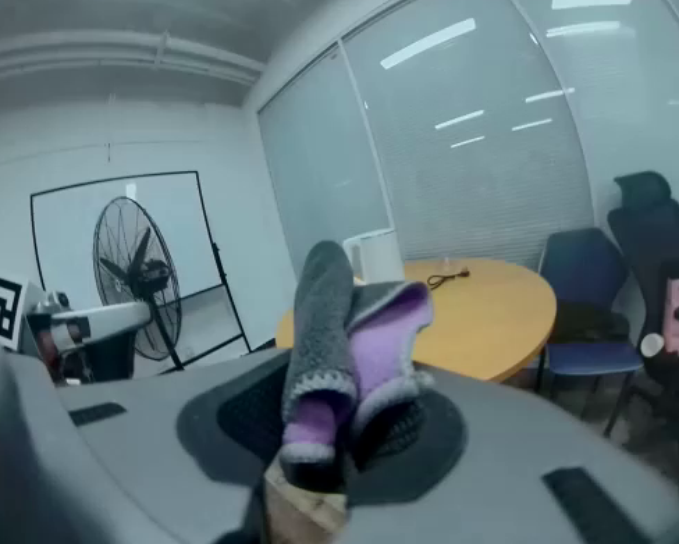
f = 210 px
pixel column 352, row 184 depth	1.37 meters
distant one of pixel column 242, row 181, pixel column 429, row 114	Pixel column 242, row 181
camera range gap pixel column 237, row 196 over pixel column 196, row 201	0.45 meters
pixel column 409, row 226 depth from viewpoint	1.22 meters
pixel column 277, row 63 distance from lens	1.35 meters
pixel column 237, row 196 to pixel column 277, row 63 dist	1.37 meters
